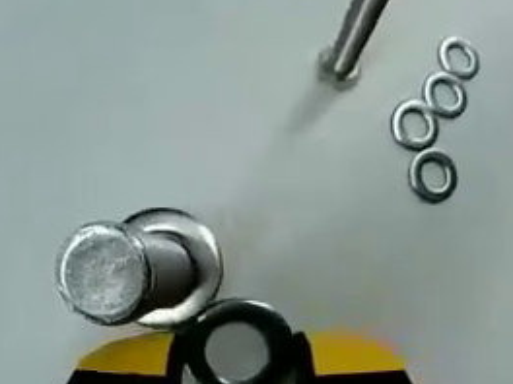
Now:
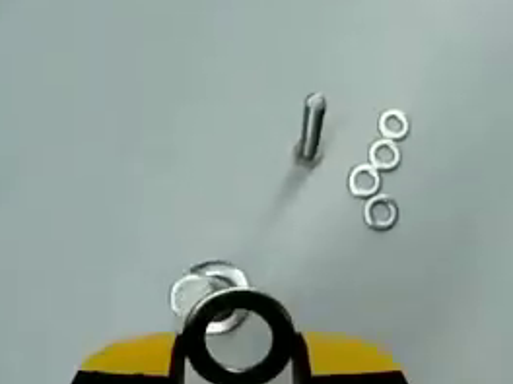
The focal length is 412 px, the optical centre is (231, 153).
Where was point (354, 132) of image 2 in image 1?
[406, 55]
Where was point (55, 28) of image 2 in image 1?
out of view
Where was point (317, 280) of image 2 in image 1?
[332, 258]
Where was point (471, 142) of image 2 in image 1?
out of view
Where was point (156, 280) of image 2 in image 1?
[86, 221]
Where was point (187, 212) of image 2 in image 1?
[149, 125]
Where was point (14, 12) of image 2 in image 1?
out of view
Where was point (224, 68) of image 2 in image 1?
out of view
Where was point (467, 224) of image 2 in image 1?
out of view
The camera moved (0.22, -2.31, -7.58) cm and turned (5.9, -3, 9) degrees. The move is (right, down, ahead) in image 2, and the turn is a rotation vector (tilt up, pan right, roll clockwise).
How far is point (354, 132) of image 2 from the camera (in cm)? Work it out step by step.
Match in image 1: (406, 55)
Lens distortion: too large to triangulate
Depth ≈ 22.8 cm
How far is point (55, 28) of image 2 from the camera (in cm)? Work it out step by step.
Match in image 1: out of view, so can't triangulate
Depth ≈ 28.7 cm
